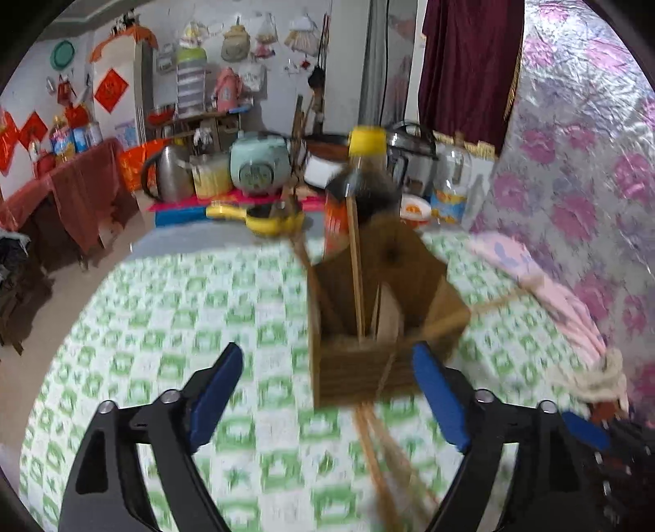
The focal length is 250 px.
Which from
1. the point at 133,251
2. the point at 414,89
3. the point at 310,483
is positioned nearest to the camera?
the point at 310,483

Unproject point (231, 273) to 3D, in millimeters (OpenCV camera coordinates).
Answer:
(-184, -9, 454)

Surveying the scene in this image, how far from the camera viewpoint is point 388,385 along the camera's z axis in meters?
0.245

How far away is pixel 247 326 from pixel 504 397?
0.383 m

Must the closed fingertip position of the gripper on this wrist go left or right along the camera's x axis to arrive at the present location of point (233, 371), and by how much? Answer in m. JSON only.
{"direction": "left", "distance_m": 0.041}

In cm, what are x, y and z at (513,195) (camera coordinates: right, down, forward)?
(49.3, -22.2, 51.1)

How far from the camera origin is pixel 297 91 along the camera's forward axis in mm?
1754

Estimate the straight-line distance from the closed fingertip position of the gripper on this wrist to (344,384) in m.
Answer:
0.118

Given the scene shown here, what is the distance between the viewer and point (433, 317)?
259 mm

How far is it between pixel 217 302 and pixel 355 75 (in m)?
2.126

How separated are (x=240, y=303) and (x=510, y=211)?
0.692 metres

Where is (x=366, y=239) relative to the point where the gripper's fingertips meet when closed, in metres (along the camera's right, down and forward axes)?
(0.032, -0.068, 0.080)

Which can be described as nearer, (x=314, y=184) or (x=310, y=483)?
(x=310, y=483)

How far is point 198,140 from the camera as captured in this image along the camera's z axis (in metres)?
1.472

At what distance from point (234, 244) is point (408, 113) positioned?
106.3cm

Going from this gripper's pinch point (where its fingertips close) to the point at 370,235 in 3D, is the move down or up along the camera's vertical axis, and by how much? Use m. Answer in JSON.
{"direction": "up", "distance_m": 0.072}

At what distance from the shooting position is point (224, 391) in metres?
0.087

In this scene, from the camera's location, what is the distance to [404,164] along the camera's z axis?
2.499ft

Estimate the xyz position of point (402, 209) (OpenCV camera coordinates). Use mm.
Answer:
(197, -185, 639)

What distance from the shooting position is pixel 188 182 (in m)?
0.786

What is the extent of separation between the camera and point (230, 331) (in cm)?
34.1

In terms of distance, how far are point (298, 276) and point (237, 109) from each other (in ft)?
5.738

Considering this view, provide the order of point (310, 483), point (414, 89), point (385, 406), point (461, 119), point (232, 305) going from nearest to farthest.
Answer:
point (310, 483) < point (385, 406) < point (232, 305) < point (461, 119) < point (414, 89)

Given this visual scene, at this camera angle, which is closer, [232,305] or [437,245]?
[232,305]

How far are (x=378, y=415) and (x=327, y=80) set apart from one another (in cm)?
223.2

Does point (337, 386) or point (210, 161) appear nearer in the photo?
point (337, 386)

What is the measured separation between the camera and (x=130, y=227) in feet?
5.043
